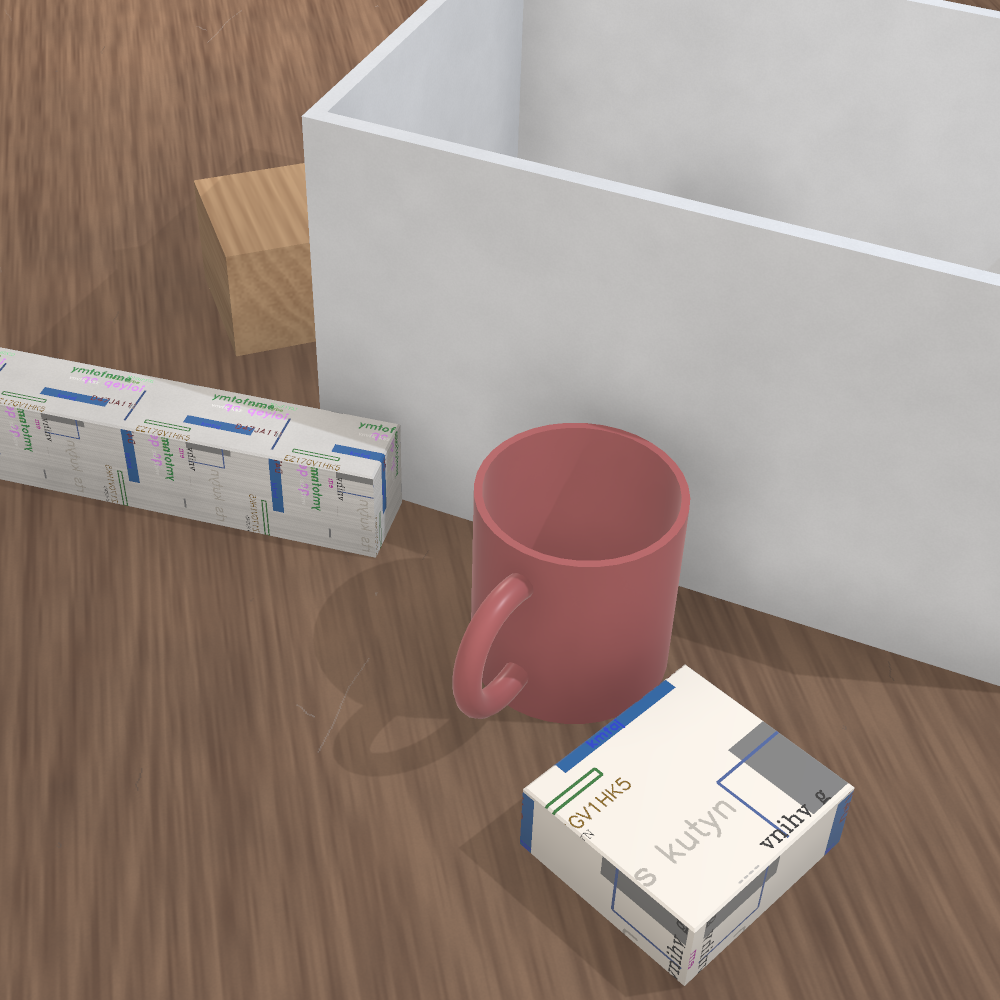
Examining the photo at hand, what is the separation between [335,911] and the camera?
1.710ft

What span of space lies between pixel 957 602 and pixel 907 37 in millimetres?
243

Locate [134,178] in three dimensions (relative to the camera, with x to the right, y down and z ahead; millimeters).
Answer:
(-197, -173, 857)

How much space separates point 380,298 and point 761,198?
0.723 ft

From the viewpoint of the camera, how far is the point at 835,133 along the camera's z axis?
702mm

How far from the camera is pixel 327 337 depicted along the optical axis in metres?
0.631

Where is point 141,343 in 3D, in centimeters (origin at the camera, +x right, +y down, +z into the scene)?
(-16.8, -7.3, 74.8)

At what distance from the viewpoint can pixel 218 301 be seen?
2.495 feet

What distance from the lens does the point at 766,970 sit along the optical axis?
1.671ft

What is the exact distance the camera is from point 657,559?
1.771 ft

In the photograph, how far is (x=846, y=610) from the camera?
2.000 feet

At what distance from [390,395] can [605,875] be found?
22.0cm

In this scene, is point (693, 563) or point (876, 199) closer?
point (693, 563)

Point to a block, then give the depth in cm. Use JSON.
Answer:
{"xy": [258, 256], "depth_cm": 71.1}

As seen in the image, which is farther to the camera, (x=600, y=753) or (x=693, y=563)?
(x=693, y=563)

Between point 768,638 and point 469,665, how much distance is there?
5.72 inches

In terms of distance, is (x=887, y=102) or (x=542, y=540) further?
(x=887, y=102)

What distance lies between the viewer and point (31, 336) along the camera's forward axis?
750 mm
